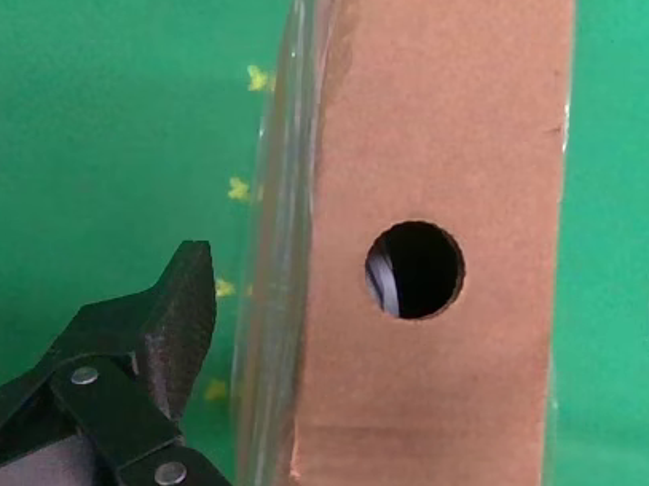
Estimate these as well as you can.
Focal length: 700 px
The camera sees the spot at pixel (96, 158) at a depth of 331 mm.
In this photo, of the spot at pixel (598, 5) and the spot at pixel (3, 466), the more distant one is the spot at pixel (598, 5).
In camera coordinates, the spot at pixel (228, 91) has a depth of 338 mm.
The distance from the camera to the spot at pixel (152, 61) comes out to 335 mm.
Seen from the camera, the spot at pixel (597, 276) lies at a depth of 371 mm.
